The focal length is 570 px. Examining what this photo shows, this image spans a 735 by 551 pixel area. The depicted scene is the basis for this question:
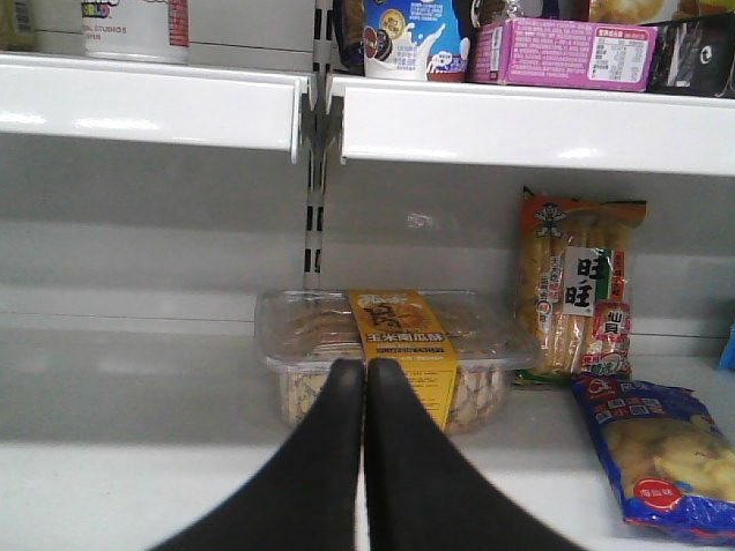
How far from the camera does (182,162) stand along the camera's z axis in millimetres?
597

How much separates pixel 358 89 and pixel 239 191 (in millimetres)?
406

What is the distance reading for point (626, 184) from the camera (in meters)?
0.630

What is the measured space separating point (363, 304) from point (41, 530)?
29.7 cm

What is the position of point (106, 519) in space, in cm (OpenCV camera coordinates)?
(-17.7, 16.6, 39.7)

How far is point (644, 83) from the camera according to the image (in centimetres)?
32.2

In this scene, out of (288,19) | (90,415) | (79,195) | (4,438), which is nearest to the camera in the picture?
(4,438)

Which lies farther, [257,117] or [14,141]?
[14,141]

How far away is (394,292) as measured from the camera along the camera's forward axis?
57.6cm

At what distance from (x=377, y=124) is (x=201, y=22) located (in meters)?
0.408

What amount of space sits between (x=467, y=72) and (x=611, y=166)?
0.175 metres

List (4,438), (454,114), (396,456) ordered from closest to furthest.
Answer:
1. (396,456)
2. (454,114)
3. (4,438)

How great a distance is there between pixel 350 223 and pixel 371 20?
295 mm

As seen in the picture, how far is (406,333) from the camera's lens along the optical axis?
1.580ft

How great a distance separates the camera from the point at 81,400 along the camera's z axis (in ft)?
1.737

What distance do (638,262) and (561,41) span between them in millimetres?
426

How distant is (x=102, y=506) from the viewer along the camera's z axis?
408 mm

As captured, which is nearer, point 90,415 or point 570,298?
point 90,415

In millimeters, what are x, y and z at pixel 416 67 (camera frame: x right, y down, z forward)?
(30, -128, 348)

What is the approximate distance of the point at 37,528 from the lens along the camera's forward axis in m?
0.386

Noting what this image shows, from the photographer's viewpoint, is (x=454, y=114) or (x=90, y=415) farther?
(x=90, y=415)

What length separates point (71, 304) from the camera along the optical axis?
644 millimetres

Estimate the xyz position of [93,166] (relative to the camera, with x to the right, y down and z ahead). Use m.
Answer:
(-0.284, -0.113, 0.594)
